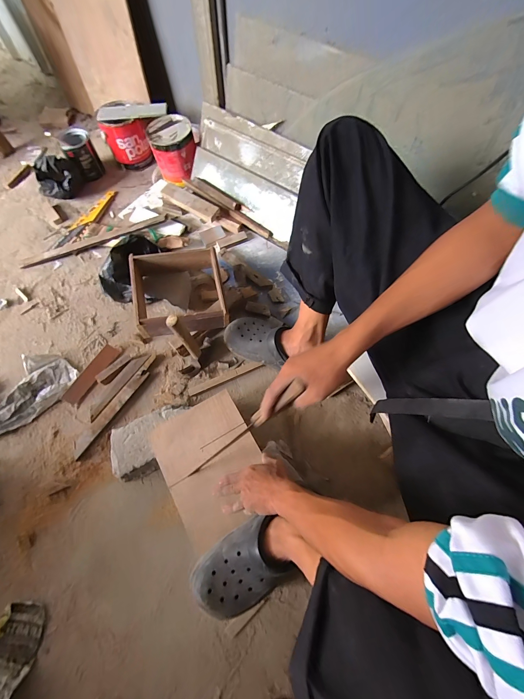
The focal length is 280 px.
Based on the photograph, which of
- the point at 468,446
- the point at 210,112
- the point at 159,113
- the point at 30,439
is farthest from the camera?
the point at 159,113

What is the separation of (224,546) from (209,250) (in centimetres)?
67.0

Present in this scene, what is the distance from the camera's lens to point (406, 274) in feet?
1.22

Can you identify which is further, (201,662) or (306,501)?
(201,662)

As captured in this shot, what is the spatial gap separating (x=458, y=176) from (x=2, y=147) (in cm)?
164.1

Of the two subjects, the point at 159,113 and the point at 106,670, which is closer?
the point at 106,670

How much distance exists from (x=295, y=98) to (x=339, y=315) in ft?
1.96

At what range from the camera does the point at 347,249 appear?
506 mm

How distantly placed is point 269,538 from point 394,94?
0.94 meters

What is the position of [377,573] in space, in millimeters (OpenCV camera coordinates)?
(104, 200, 252)

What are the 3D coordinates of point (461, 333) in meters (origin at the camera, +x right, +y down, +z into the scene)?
(0.258, -0.020, 0.364)

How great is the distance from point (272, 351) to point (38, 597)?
713 millimetres

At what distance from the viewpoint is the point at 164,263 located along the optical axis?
2.465ft

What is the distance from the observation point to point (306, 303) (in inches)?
24.39

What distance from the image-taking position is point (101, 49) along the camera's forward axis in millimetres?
971

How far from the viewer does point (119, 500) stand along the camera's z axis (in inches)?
25.51

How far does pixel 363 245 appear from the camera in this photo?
499 mm

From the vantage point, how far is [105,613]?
0.57 m

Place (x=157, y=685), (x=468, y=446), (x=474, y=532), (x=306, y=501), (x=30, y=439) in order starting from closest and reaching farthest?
(x=474, y=532) → (x=468, y=446) → (x=306, y=501) → (x=157, y=685) → (x=30, y=439)

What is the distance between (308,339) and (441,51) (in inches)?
24.67

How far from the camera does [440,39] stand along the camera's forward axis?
1.798 feet

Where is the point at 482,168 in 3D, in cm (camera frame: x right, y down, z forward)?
(47.9, -39.5, 61.3)

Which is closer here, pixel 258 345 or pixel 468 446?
pixel 468 446
